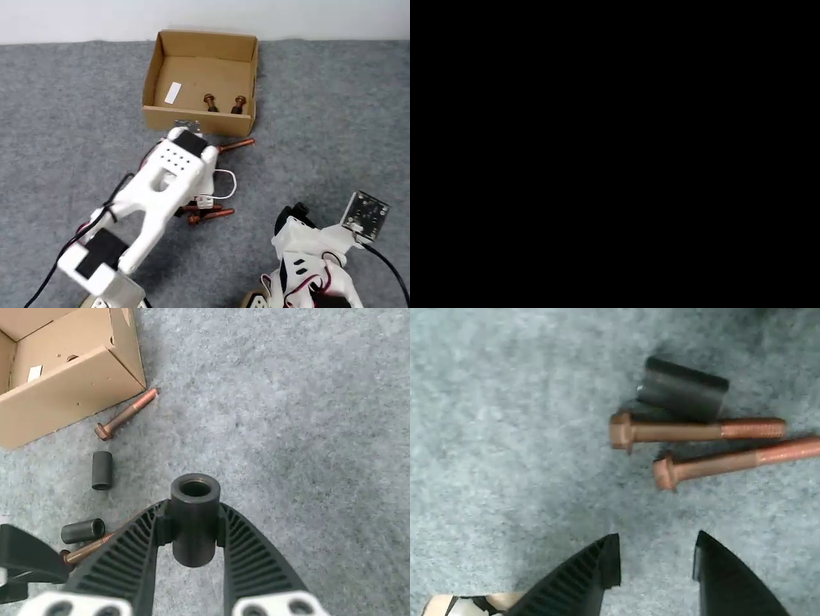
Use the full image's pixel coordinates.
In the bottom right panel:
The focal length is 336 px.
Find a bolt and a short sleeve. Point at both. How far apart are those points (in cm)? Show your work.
Bolt: pixel (697, 431), depth ≈ 13.0 cm
Short sleeve: pixel (682, 389), depth ≈ 12.1 cm
Offset in the image plane ≈ 1.5 cm
Depth offset = 13.0 - 12.1 = 0.9 cm
Straight-line distance = √(offset in the image plane² + depth offset²) = √(1.5² + 0.9²) = 1.7 cm
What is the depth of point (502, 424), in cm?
15.4
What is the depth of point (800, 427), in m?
0.13
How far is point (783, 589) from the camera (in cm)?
19.0
